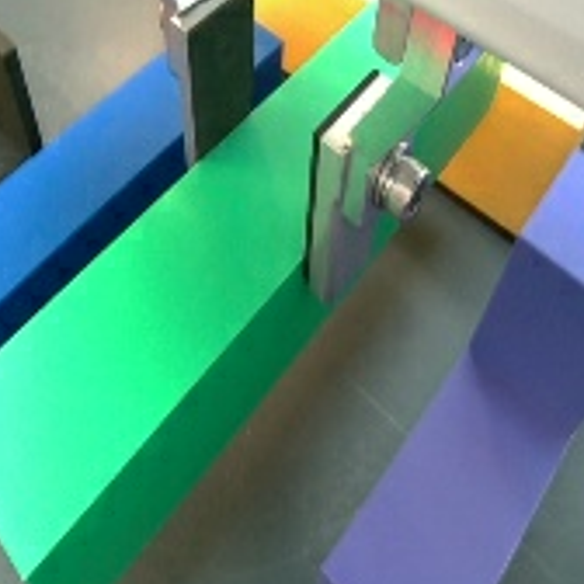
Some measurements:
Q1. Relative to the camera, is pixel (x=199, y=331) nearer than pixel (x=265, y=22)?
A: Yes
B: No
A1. A

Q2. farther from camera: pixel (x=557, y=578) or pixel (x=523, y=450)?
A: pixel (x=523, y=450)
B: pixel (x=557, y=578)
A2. B

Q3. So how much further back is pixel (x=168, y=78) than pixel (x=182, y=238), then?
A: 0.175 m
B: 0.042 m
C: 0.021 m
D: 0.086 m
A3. D

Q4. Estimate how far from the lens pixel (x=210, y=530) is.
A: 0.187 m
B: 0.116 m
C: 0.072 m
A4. A

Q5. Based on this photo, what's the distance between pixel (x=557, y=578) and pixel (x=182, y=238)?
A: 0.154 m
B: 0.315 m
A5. A

